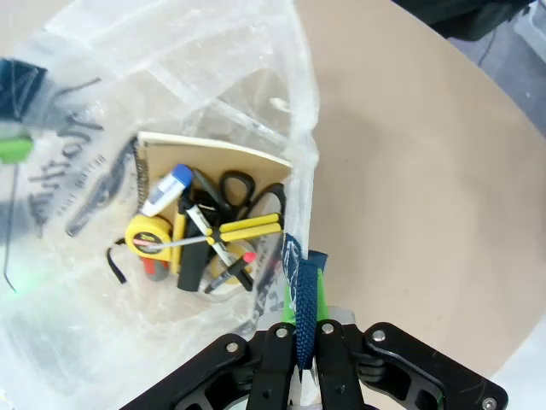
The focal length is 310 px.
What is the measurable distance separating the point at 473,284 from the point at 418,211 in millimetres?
139

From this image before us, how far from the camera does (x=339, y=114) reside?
1.141ft

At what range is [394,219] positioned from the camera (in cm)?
36.2

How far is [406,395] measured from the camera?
0.080 m

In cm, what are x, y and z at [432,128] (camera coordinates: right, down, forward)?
(19.9, -10.3, 33.1)

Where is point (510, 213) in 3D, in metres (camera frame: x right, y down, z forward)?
(0.329, 0.000, 0.330)

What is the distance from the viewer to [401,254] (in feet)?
1.208

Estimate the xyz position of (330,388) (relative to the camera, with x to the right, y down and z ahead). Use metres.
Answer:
(0.016, 0.045, 0.070)

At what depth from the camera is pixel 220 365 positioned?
84 millimetres

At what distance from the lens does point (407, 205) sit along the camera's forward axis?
35.5 centimetres

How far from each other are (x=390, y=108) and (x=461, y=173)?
122mm

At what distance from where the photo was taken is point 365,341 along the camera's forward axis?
9.0 cm

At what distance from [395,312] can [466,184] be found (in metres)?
0.192

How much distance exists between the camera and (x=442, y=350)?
381mm

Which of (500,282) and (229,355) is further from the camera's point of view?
(500,282)

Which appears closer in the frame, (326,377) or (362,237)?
(326,377)

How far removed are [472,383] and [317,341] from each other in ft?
0.169

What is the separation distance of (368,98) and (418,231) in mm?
175

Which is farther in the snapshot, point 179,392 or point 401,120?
point 401,120

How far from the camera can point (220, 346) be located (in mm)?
93

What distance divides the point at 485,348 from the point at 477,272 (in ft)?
0.464
